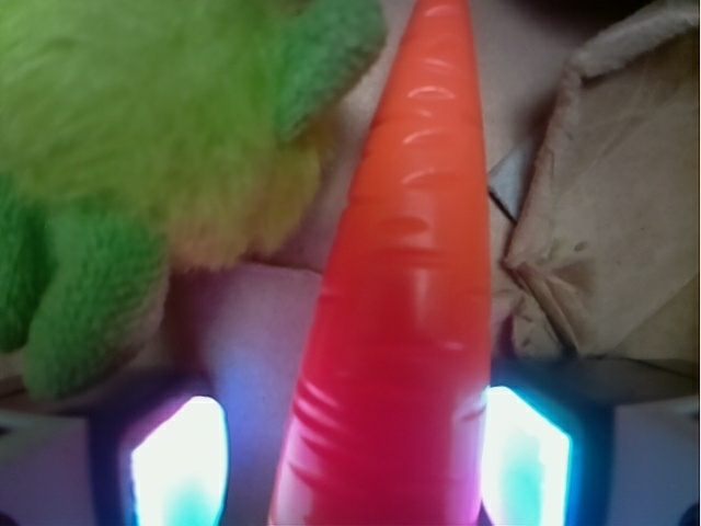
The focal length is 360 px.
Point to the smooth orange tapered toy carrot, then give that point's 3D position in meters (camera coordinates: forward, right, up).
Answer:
(399,297), at (0.044, 0.008, -0.004)

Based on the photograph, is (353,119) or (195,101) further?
(353,119)

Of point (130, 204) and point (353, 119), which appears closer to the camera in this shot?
point (130, 204)

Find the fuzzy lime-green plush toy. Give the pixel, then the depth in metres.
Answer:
[142,143], 0.031 metres

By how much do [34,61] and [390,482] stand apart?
5.5cm

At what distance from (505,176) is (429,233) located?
2.3 centimetres

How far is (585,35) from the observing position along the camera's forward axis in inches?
2.20

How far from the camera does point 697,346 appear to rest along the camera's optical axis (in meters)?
0.060

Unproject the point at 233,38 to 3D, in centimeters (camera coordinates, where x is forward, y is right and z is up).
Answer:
(3.2, -0.9, 2.1)

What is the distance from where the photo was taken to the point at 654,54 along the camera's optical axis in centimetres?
5.2

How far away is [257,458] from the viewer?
6.1cm

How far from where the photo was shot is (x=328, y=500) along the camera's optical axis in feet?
0.141

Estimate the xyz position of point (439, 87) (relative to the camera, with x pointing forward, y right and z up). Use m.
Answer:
(0.042, 0.013, 0.022)

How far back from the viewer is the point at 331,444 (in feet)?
0.145

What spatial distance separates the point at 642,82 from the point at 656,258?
30 millimetres

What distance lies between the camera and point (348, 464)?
0.043 m

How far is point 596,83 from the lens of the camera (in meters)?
0.052
